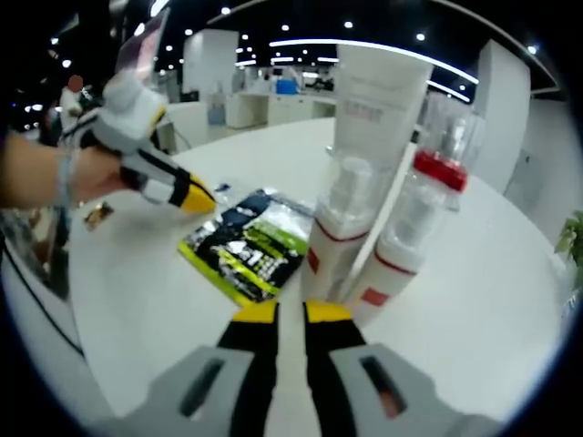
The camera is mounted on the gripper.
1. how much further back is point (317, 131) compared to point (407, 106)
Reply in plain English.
It's 52.6 cm farther away.
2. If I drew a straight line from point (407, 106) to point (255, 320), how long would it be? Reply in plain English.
Roughly 14.1 cm.
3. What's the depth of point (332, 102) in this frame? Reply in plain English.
The camera is 214.8 cm from point (332, 102).
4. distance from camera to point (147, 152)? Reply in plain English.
About 16.8 cm.
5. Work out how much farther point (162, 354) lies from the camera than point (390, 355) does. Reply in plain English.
Roughly 4.6 cm farther from the camera.
